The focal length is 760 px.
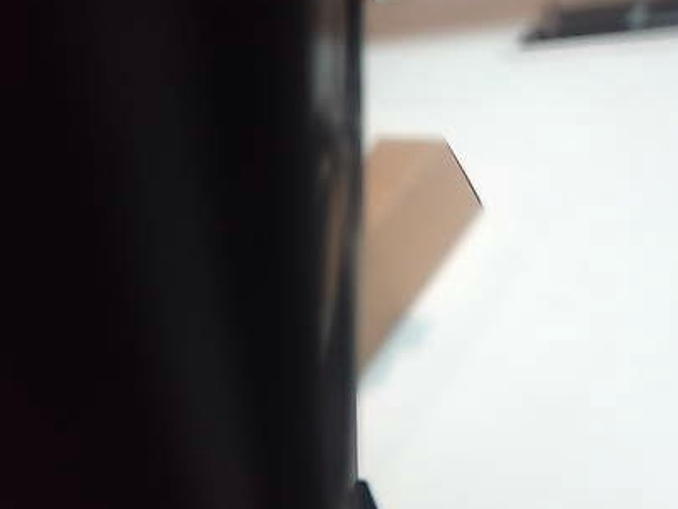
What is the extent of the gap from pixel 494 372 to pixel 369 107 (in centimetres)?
39.4

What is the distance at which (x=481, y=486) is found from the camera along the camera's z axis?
382mm

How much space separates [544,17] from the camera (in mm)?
703

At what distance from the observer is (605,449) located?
36.0 centimetres

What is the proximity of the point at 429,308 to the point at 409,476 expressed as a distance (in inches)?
4.73

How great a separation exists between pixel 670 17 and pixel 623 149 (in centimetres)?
16.6

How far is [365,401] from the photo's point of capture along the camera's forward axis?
1.532ft

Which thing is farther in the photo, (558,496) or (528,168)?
(528,168)

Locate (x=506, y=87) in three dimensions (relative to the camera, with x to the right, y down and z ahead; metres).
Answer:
(0.145, -0.144, 0.647)

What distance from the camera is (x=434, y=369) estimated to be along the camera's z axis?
455 mm

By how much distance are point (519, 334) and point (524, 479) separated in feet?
0.307

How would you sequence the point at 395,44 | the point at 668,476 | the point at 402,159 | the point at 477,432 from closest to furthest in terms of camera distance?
1. the point at 668,476
2. the point at 477,432
3. the point at 402,159
4. the point at 395,44

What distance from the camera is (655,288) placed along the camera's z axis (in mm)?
410

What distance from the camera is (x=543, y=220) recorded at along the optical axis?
1.639 feet

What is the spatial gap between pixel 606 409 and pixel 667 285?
0.270 ft

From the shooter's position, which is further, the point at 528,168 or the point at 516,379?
the point at 528,168

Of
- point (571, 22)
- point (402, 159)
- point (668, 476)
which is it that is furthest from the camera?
point (571, 22)

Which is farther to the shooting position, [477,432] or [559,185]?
[559,185]

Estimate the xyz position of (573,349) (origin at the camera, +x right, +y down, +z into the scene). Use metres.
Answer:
(0.128, 0.052, 0.411)

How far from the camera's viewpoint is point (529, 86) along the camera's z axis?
2.065 ft

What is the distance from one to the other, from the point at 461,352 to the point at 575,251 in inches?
3.71

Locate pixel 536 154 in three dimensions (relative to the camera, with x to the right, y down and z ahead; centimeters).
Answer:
(14.7, -7.4, 55.5)

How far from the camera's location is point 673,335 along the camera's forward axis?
1.259 ft
